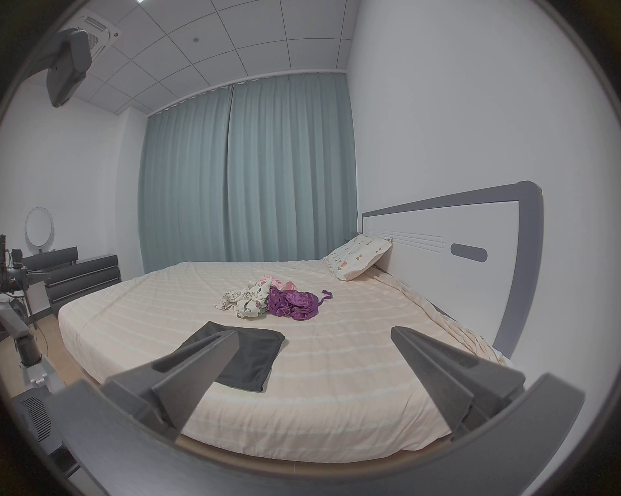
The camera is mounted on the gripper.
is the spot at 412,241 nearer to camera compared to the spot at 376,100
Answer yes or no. Yes
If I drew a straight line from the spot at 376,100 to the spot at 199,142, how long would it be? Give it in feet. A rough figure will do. 7
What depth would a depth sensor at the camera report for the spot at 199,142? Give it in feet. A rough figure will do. 6
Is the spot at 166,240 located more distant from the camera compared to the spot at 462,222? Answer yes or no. Yes
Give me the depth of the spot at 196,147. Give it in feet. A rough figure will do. 6
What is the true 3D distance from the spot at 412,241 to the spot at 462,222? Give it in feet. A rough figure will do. 1
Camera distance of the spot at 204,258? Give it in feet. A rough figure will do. 7
